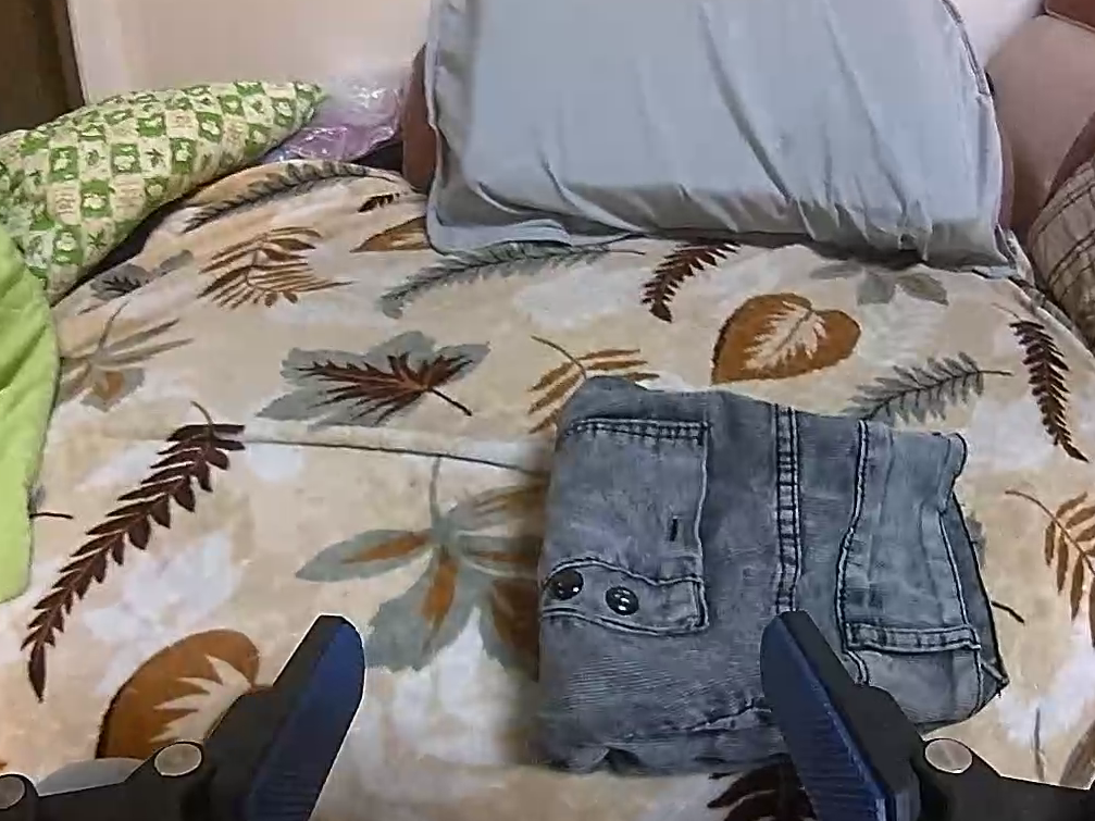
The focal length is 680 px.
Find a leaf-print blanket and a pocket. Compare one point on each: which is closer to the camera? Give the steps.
Leaf-print blanket: pixel (307, 412), depth ≈ 51.5 cm
Pocket: pixel (620, 564), depth ≈ 35.7 cm
Depths: 35.7 < 51.5
Closer to the camera: pocket
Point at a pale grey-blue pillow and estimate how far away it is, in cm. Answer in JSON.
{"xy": [602, 88], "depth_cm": 65.7}
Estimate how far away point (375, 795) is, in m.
0.320
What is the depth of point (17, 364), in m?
0.486
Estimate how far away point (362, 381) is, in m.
0.545
